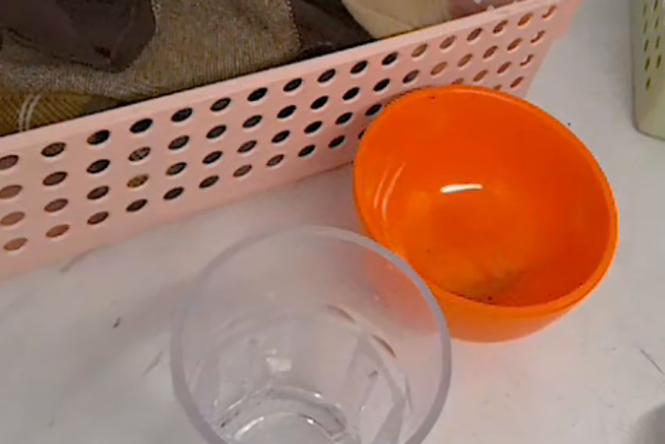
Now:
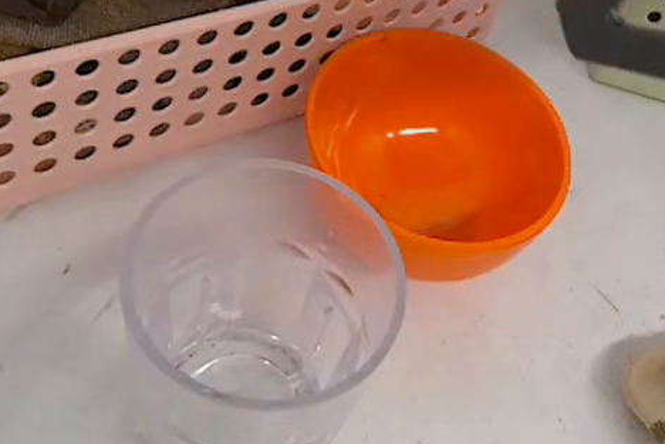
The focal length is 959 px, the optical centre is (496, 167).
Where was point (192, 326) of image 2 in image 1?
[239, 383]
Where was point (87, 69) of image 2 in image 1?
[141, 127]
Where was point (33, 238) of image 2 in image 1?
[86, 290]
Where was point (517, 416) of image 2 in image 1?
out of view
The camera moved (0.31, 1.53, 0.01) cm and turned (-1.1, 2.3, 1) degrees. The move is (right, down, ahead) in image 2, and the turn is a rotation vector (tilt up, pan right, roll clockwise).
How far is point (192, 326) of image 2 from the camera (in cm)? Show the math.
In image 1: (239, 383)
Lens distortion: small, but non-square pixels can throw off triangulation
Estimated depth ≈ 34.0 cm
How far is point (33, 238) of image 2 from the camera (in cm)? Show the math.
In image 1: (86, 290)
Lens distortion: small, but non-square pixels can throw off triangulation
Estimated depth ≈ 36.1 cm
